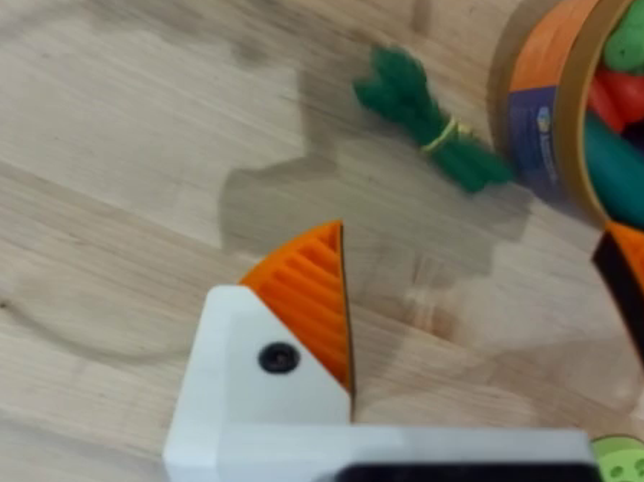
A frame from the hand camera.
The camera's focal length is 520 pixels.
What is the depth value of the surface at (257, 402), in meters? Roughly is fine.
~0.10 meters.
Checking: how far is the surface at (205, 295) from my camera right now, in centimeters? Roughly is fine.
~26 centimeters.
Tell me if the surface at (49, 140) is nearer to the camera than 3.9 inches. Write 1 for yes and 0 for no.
0
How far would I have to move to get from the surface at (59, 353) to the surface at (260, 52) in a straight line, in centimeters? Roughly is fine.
~17 centimeters.
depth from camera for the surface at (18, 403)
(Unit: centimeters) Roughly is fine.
~26 centimeters.
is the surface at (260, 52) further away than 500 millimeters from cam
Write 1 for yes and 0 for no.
0
